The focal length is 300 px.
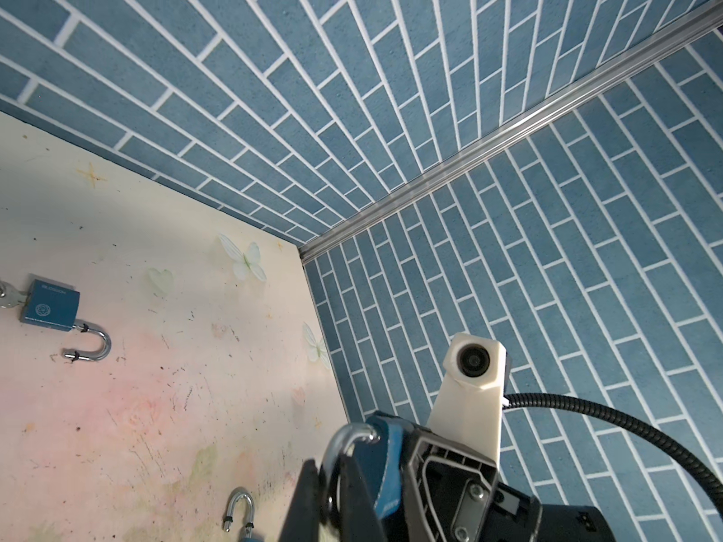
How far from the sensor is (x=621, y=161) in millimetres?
612

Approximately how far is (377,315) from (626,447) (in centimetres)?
48.1

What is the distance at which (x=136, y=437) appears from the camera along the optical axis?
0.267 meters

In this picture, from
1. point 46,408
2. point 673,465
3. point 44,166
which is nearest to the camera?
point 46,408

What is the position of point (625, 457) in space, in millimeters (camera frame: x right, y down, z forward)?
(434, 291, 535)

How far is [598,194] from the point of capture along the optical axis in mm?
616

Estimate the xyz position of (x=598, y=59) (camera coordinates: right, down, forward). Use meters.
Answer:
(0.403, -0.337, 0.609)

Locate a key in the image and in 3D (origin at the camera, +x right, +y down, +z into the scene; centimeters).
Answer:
(6,296), at (-30.2, 1.9, 22.4)

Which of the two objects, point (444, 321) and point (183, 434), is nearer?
point (183, 434)

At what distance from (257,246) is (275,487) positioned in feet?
1.305

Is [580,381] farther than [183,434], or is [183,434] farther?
[580,381]

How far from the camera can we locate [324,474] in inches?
3.26

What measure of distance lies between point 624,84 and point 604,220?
9.13 inches

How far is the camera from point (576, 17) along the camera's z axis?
0.500 m

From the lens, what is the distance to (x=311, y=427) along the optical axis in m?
0.521

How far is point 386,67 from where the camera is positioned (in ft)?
1.440

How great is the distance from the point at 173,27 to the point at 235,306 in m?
0.328

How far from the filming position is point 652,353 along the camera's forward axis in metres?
0.548
